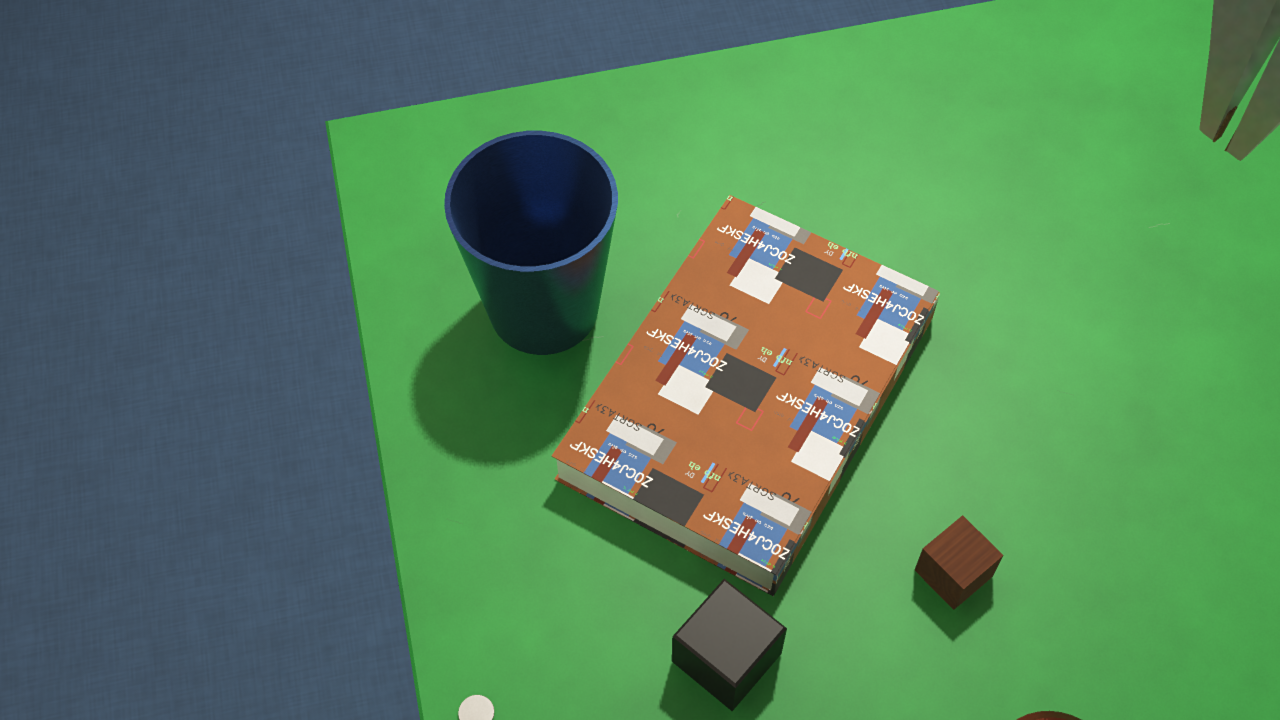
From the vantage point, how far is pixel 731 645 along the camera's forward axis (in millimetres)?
738

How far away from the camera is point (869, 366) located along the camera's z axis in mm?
828

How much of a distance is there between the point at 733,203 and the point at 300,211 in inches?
40.95

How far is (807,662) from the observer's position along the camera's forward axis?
77.5 cm

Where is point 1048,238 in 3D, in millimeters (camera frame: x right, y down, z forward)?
(242, -72, 905)

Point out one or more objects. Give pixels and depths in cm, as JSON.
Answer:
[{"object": "book", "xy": [746, 392], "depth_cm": 82.1}, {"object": "block", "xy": [728, 644], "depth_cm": 73.9}]

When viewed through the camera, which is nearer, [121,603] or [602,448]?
[602,448]

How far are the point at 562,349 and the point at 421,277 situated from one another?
0.323 feet

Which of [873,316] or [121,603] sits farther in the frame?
[121,603]

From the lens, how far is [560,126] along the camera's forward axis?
0.950m

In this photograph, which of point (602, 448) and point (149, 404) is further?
point (149, 404)

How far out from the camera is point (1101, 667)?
773mm

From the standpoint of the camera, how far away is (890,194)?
0.922 metres

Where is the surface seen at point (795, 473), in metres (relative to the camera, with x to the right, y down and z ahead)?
(0.081, 0.059, 0.796)

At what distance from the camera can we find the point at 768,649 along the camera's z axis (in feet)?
2.423

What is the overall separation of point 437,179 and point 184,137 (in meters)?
1.049

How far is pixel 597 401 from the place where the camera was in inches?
32.24

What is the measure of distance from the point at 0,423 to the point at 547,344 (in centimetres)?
104.8
